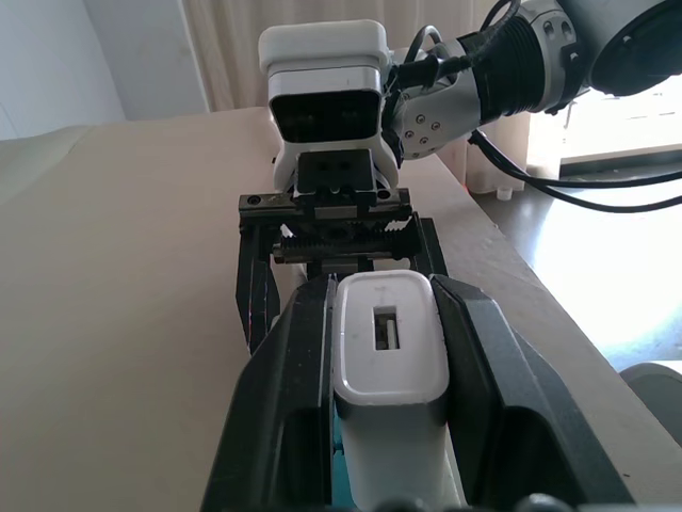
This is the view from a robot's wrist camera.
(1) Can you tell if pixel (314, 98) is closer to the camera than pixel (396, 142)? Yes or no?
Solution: Yes
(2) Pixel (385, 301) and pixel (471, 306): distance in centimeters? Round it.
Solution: 2cm
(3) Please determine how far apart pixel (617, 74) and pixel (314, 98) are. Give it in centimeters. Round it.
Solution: 18cm
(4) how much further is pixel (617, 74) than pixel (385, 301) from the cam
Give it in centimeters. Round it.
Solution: 13cm
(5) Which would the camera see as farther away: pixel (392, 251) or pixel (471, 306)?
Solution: Pixel (392, 251)
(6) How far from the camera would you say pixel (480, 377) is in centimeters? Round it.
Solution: 6cm
